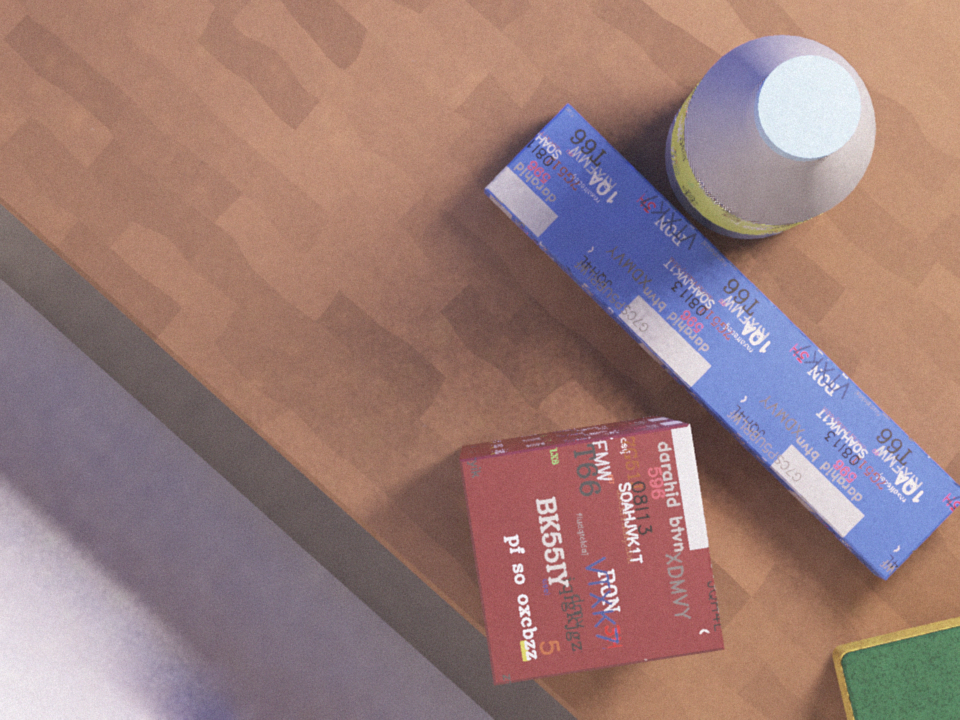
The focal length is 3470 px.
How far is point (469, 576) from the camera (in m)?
1.246
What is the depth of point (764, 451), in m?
1.211
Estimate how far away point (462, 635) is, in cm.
217.3
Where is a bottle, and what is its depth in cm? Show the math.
Position in the image: (770, 137)
Opposite edges: (705, 74), (834, 204)
Span in the image = sqrt((834 - 705)**2 + (204 - 74)**2) = 183 px
Physical span ~ 5.8 cm
Distance = focal length * physical span / span in the image = 3470 * 5.8 / 183 = 110.0 cm
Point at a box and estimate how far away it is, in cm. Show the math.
Position in the image: (725, 342)
Opposite edges: (525, 147), (925, 538)
Span in the image = sqrt((925 - 525)**2 + (538 - 147)**2) = 559 px
Physical span ~ 19.6 cm
Distance = focal length * physical span / span in the image = 3470 * 19.6 / 559 = 121.7 cm
